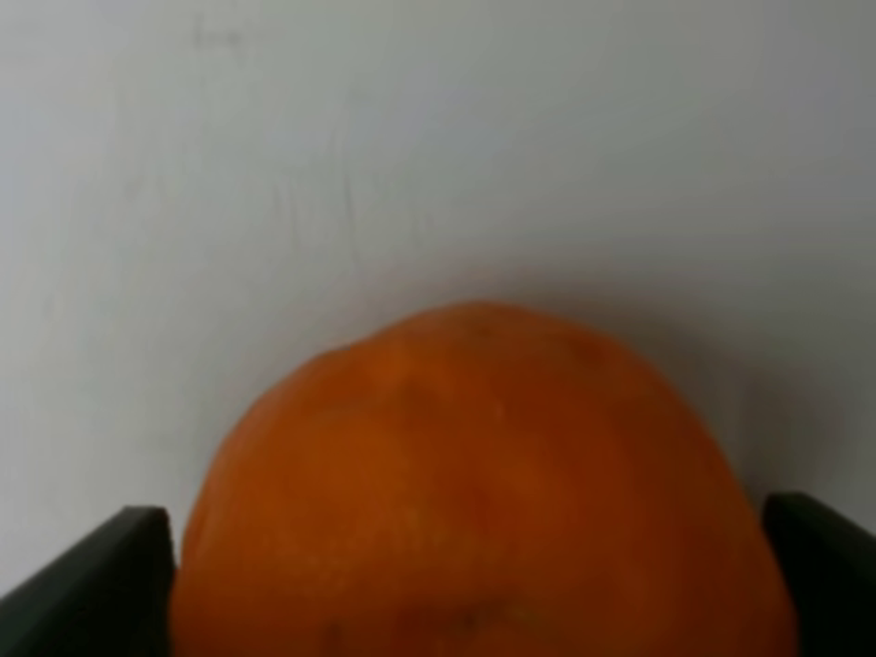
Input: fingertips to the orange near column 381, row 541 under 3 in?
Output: yes
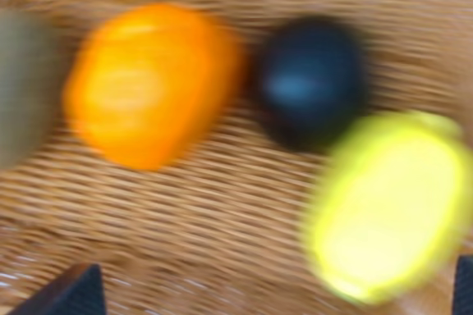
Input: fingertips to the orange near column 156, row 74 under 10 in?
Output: yes
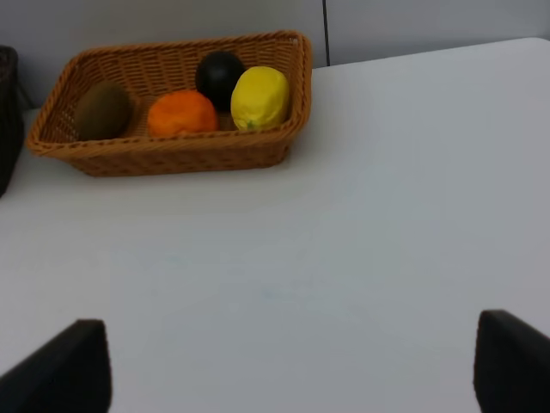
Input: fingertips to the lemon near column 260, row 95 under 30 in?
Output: yes
